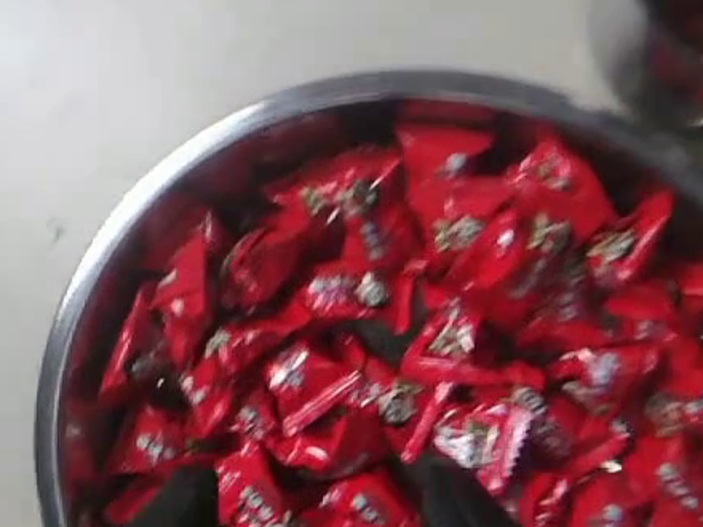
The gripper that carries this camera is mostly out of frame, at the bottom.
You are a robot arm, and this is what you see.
Question: Operator question: how far should I jog the arm left/right and up/down to center on the bowl at [261, 141]? I need it in mm.
Answer: 17 mm left and 37 mm up

Question: what's the forward distance to the bowl at [261, 141] from the fingertips along the gripper's axis
I need it in mm.
Answer: 139 mm

